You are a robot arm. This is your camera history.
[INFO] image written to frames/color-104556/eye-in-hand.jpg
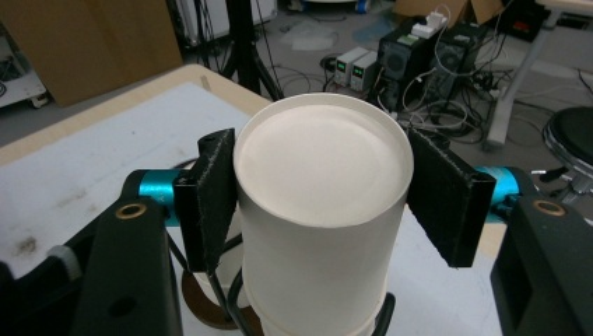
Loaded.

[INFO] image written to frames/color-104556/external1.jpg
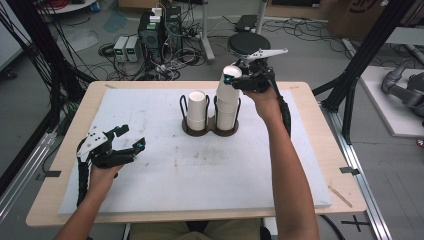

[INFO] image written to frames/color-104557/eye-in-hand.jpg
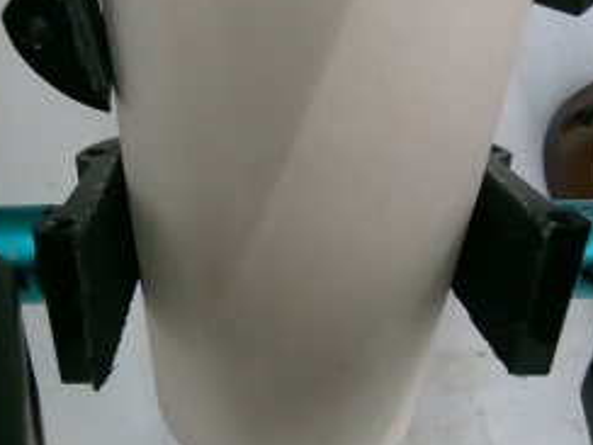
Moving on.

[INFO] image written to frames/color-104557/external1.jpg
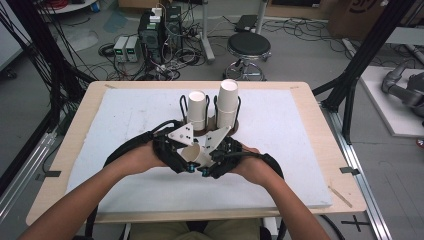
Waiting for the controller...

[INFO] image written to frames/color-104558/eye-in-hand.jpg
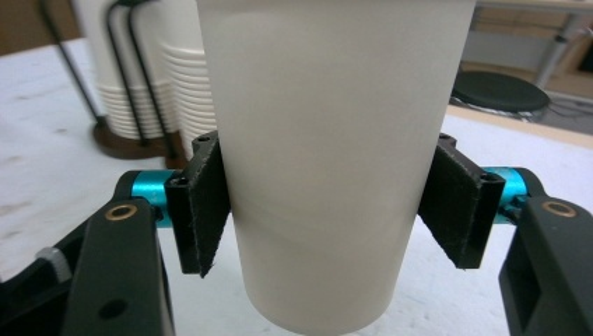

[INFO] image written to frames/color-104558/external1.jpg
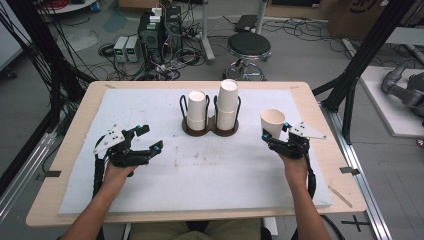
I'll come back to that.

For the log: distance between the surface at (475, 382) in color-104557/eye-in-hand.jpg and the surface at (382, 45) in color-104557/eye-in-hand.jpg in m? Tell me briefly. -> About 0.179 m, straight-line.
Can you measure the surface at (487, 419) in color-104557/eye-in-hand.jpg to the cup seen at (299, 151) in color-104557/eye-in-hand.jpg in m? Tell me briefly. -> I'd say 0.177 m.
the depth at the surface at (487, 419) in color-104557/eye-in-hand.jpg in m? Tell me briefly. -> It's about 0.206 m away.
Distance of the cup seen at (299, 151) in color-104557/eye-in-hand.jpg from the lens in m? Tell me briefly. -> Depth: 0.066 m.
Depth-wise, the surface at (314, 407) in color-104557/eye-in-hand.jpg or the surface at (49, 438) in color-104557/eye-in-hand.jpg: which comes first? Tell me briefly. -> That would be the surface at (314, 407) in color-104557/eye-in-hand.jpg.
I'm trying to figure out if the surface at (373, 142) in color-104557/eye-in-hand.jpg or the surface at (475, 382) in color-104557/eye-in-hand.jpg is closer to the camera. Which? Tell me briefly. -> The surface at (373, 142) in color-104557/eye-in-hand.jpg is nearer.
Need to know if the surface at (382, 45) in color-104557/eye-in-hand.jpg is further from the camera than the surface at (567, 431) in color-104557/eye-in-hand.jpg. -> No
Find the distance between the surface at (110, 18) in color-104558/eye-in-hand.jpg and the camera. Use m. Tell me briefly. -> Maybe 0.214 m.
